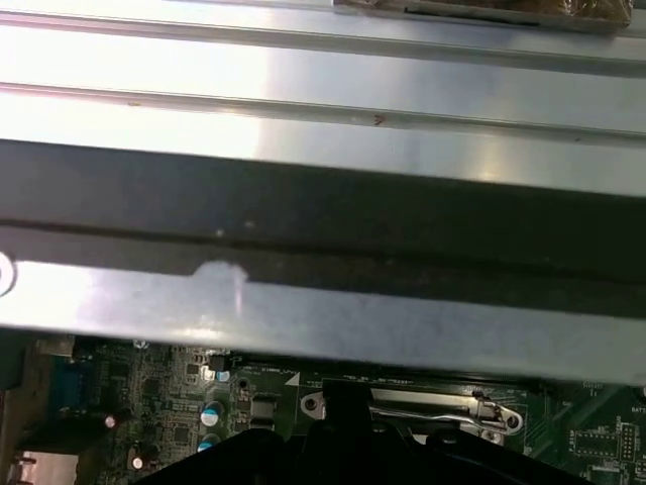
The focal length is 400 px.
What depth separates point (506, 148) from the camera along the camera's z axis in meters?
0.219

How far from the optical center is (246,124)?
219 mm

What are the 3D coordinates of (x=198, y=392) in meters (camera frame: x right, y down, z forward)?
(-0.059, 0.069, 0.188)

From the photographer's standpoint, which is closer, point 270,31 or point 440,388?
point 440,388

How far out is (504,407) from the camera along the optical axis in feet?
0.611

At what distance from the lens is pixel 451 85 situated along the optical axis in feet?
0.717

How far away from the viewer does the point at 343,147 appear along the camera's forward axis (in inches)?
8.64

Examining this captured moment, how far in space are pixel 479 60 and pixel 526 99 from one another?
34 millimetres

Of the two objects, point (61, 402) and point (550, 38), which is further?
point (550, 38)

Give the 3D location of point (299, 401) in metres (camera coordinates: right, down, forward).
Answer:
(-0.011, 0.073, 0.188)

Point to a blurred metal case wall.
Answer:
(323, 202)

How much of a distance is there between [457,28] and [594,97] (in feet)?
0.277

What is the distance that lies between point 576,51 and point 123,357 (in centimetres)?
28.8

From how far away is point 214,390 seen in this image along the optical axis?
188mm

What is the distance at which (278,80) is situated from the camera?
0.713 feet

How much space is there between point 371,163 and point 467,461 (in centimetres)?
15.5

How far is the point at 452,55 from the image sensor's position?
0.221 meters
